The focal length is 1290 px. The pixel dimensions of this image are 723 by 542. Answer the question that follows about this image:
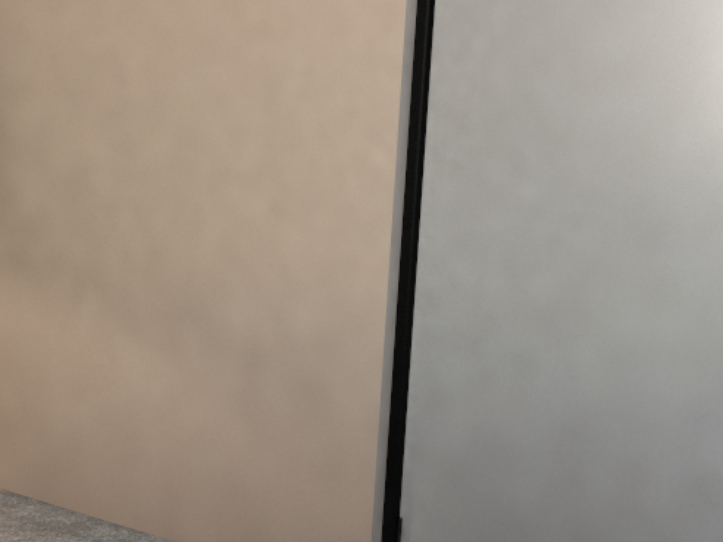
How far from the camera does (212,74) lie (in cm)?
245

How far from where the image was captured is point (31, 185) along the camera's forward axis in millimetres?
2712

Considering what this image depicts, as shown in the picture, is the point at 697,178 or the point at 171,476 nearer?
the point at 697,178

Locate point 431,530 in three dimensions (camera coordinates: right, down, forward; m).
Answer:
(0.13, 0.48, 2.43)

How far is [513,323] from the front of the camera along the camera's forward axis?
2.29m

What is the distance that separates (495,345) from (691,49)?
619 mm

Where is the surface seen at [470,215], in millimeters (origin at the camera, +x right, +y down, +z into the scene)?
(194, -100, 2295)

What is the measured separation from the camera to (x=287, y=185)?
7.90 feet

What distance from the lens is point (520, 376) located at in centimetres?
229

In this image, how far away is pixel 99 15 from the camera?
101 inches

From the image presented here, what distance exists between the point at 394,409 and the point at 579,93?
681mm

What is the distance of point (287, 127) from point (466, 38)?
0.38 meters

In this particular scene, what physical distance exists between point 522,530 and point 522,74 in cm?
81

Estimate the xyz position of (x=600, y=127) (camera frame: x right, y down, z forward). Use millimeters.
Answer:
(400, -242, 2157)

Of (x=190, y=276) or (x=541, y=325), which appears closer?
(x=541, y=325)

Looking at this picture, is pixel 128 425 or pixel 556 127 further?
pixel 128 425

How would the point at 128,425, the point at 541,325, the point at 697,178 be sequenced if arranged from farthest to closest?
the point at 128,425, the point at 541,325, the point at 697,178

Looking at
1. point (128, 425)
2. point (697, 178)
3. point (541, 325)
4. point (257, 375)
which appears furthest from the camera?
point (128, 425)

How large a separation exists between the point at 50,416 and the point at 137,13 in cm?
88

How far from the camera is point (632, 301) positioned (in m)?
2.18

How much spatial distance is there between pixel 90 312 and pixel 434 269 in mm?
776

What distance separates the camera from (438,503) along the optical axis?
94.9 inches

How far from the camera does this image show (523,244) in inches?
88.7
